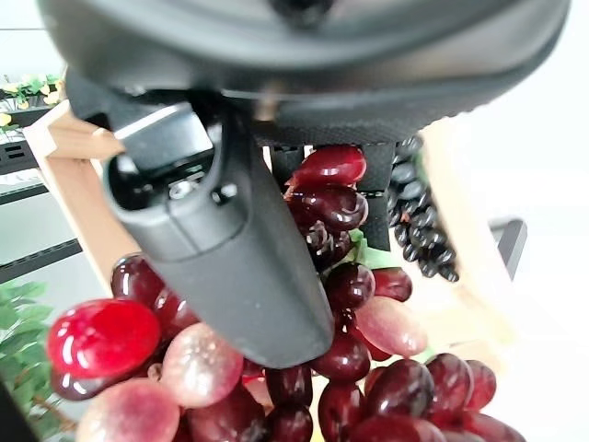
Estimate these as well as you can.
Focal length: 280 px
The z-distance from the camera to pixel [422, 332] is 10.3 cm.
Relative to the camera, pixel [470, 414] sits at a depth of 9.2 cm.
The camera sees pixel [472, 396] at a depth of 9.8 cm.
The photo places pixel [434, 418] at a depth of 8.9 cm.
